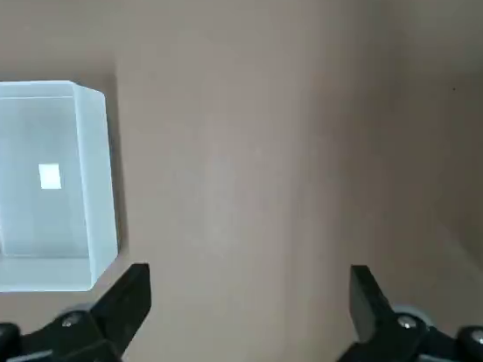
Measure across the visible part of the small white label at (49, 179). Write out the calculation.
True size ≈ 4.5 cm
Opposite edges: (48, 164), (51, 188)
Apparent size = √((51 - 48)² + (188 - 164)²) = 24 px
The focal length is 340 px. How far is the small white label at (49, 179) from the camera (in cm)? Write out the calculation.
Depth = focal length · true size / apparent size = 340 · 4.5 / 24 = 63.8 cm
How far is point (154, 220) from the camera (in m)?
0.62
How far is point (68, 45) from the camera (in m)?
0.58
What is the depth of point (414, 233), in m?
0.61
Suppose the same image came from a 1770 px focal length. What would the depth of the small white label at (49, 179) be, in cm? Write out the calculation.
Depth = focal length · true size / apparent size = 1770 · 4.5 / 24 = 331.9 cm
